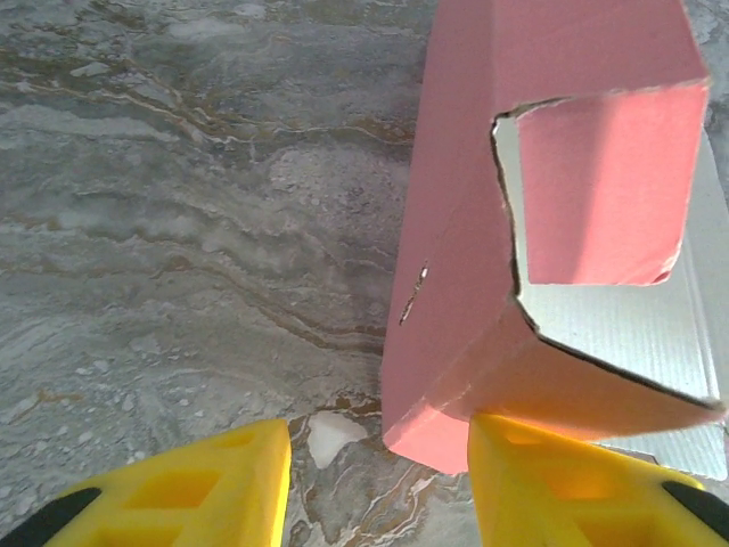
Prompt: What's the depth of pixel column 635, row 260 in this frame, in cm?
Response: 7.5 cm

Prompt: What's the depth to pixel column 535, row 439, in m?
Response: 0.077 m

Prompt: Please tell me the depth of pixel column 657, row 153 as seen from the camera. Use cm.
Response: 6.3 cm

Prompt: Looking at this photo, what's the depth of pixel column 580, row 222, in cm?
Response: 7.3 cm

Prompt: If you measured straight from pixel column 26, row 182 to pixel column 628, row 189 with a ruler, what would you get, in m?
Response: 0.215 m

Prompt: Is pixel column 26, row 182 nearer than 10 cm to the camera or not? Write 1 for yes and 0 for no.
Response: 0

